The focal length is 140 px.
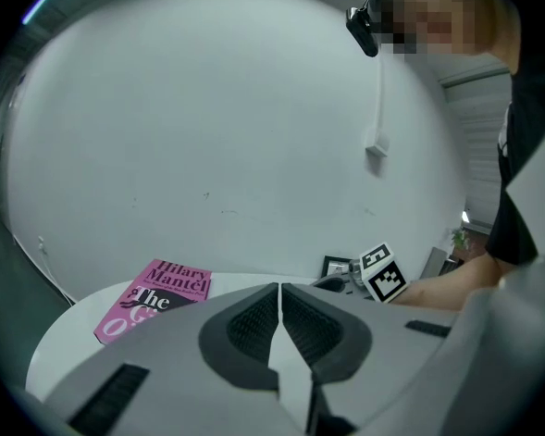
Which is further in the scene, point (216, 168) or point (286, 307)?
point (216, 168)

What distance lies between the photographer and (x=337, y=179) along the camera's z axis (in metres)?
0.45

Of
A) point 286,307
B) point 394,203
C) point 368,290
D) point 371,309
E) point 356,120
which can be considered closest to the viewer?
point 371,309

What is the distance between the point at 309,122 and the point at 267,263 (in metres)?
0.49

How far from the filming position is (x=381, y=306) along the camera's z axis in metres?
0.06

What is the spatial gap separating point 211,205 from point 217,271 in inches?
8.76

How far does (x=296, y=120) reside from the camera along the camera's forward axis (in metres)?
0.38

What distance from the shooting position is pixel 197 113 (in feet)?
1.07

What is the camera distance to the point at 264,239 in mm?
446

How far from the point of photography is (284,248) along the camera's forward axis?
0.47 metres

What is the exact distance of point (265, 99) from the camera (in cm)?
34.9

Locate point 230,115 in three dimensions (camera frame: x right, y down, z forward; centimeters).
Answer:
(-12.2, -30.0, 34.5)

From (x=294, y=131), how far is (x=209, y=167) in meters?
0.28

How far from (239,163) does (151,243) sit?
1.293 ft

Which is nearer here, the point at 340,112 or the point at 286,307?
the point at 286,307

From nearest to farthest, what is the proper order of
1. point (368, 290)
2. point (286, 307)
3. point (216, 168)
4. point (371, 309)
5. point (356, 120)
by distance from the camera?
point (371, 309), point (286, 307), point (368, 290), point (216, 168), point (356, 120)

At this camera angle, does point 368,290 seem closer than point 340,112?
Yes

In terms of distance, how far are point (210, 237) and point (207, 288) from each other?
165mm

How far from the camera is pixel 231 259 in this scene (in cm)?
44.1

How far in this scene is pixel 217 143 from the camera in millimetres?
359

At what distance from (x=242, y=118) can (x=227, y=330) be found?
0.46 m

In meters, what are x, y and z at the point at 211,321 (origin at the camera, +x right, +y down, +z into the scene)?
(-0.031, 0.052, 0.058)

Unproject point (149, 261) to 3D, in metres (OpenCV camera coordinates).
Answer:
(-0.433, 0.154, 0.389)
